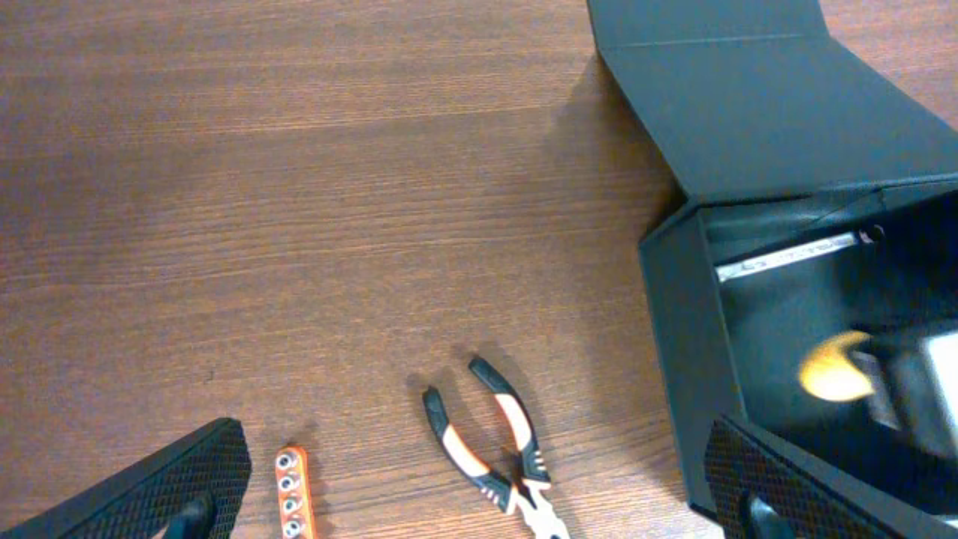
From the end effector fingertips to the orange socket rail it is 24.6cm.
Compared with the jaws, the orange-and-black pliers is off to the right.
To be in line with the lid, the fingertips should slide 20.3cm right.
